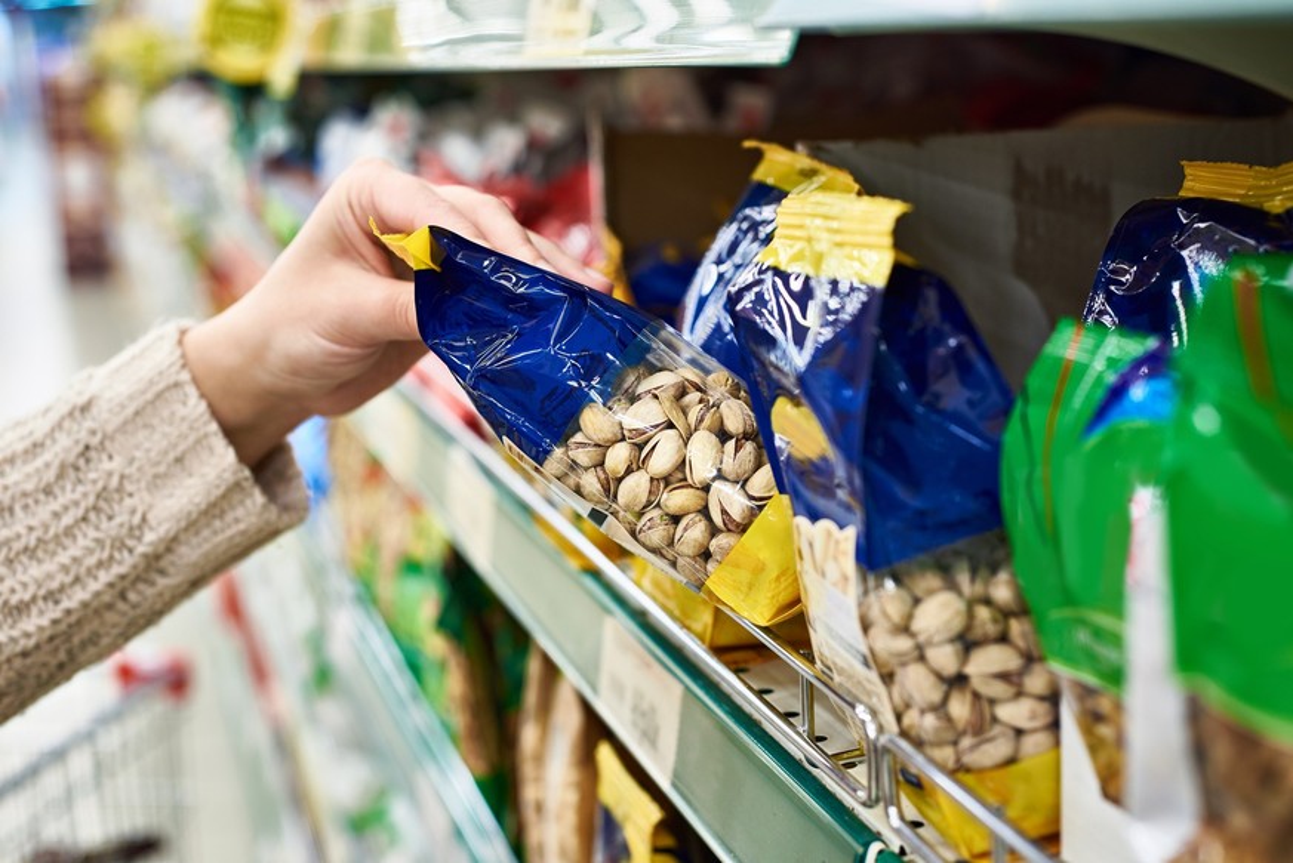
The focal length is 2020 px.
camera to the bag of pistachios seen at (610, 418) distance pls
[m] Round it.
roughly 0.73 metres
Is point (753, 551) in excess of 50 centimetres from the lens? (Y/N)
Y
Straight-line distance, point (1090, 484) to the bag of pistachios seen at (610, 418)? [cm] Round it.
roughly 21 centimetres
